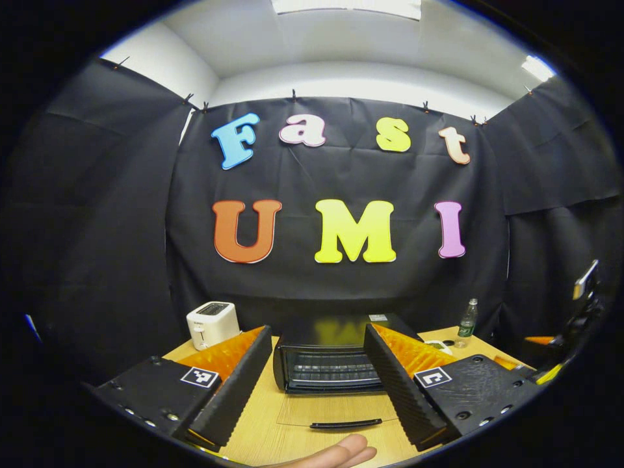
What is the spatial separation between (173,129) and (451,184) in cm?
139.3

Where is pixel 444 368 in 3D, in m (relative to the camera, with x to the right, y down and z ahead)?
(0.058, 0.068, 0.059)

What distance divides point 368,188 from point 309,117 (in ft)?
1.684

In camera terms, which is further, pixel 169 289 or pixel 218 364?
pixel 169 289

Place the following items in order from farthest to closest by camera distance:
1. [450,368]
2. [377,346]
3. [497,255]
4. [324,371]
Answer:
[497,255] > [324,371] > [377,346] > [450,368]

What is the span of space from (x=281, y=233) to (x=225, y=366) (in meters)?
0.730

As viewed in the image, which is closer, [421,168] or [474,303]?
[474,303]

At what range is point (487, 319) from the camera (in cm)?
67.4

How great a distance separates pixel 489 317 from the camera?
66.8cm

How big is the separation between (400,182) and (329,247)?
45.8 cm

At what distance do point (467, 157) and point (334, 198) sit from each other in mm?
769

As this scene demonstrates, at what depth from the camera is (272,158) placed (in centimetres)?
85.8

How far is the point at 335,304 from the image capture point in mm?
747

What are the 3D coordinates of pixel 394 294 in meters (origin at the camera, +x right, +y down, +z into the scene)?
(0.323, 0.270, 0.744)

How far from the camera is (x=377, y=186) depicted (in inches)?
32.99

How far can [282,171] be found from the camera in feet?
2.784

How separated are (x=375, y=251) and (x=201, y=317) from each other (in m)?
0.670

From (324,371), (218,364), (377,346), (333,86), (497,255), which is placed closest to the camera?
(218,364)

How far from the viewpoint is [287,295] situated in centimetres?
76.1

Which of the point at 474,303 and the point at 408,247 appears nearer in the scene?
the point at 474,303

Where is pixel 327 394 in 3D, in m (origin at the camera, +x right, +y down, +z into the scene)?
(0.031, 0.443, 0.358)

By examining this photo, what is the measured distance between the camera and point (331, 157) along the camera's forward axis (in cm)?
85.1

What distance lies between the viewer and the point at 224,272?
78.4 centimetres
